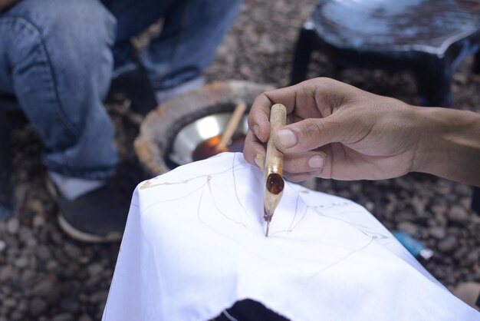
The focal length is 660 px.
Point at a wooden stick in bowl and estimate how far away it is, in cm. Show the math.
Location: (231, 127)
Edge pixels: (218, 152), (244, 102)
Apparent span = sqrt((244 - 218)**2 + (152 - 102)**2) = 56 px
Actual span ~ 9.9 cm
Distance from the camera = focal length * actual span / apparent span = 660 * 9.9 / 56 = 116.7 cm
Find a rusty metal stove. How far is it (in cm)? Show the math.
Location: (190, 124)
Edge pixels: (138, 156), (267, 85)
Apparent span = sqrt((267 - 138)**2 + (156 - 85)**2) = 147 px
Actual span ~ 26.4 cm
Distance from the camera = focal length * actual span / apparent span = 660 * 26.4 / 147 = 118.5 cm
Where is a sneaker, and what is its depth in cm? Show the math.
Location: (100, 208)
Edge pixels: (68, 234), (143, 172)
Apparent span = sqrt((143 - 68)**2 + (234 - 172)**2) = 97 px
Actual span ~ 17.7 cm
Distance from the camera = focal length * actual span / apparent span = 660 * 17.7 / 97 = 120.4 cm
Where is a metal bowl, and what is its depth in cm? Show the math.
Location: (200, 135)
Edge pixels: (168, 153), (245, 115)
Apparent span = sqrt((245 - 168)**2 + (153 - 115)**2) = 86 px
Actual span ~ 15.6 cm
Distance from the camera = focal length * actual span / apparent span = 660 * 15.6 / 86 = 119.7 cm
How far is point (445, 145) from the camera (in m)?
0.862
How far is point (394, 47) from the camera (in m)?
1.201
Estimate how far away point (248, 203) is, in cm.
79.6
